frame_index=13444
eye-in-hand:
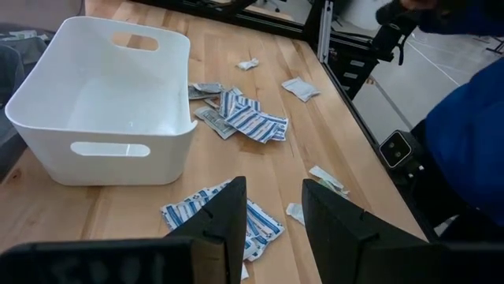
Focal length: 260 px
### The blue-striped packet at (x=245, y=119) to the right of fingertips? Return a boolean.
False

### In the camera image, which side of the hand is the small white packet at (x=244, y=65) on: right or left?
left

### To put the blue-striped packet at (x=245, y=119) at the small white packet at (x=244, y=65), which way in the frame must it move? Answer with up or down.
up

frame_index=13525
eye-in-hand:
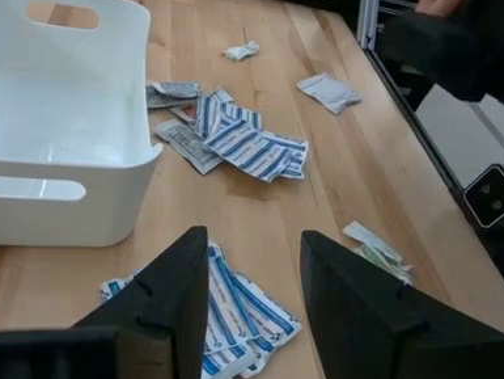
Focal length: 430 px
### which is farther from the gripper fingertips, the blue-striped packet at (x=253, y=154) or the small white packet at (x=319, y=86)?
small white packet

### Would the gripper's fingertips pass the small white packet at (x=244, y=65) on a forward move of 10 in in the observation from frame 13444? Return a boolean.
False

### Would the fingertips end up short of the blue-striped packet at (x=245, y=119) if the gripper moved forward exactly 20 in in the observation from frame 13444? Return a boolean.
False

